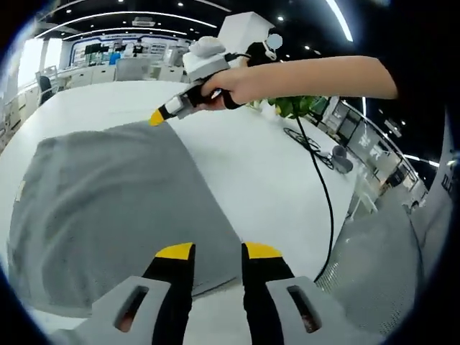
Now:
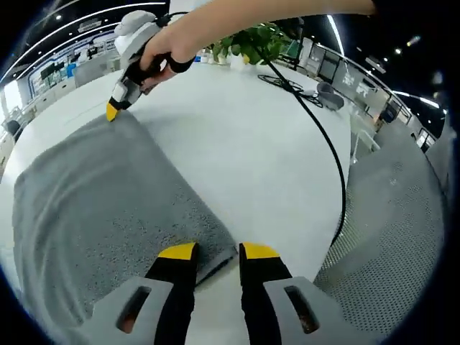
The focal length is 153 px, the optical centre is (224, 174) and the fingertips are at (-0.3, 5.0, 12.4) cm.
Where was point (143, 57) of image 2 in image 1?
[206, 85]
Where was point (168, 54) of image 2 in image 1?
[228, 91]
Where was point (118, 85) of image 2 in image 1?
[176, 98]
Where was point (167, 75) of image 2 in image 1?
[217, 106]
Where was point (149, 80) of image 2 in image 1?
[203, 106]
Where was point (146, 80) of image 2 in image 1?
[201, 104]
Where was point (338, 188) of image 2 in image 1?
[326, 240]
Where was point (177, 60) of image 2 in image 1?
[235, 100]
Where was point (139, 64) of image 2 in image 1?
[200, 88]
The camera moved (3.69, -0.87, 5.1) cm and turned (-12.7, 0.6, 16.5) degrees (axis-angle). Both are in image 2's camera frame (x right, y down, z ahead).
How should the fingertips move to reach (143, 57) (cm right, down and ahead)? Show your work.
In image 1: (206, 85)
Lens distortion: too large to triangulate
Estimated depth ≈ 14.3 cm
Right of the camera ≈ -11.3 cm
Down from the camera ≈ -16.4 cm
From the fingertips = (right, down, depth) - fingertips = (-11.3, -16.4, 14.3) - (-0.3, 5.0, 12.4) = (-11.0, -21.4, 1.9) cm
Between the fingers? no
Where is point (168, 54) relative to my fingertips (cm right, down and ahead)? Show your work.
In image 1: (228, 91)
Lens distortion: too large to triangulate
Estimated depth ≈ 15.4 cm
Right of the camera ≈ -7.9 cm
Down from the camera ≈ -17.0 cm
From the fingertips = (right, down, depth) - fingertips = (-7.9, -17.0, 15.4) - (-0.3, 5.0, 12.4) = (-7.6, -22.0, 3.0) cm
Between the fingers? no
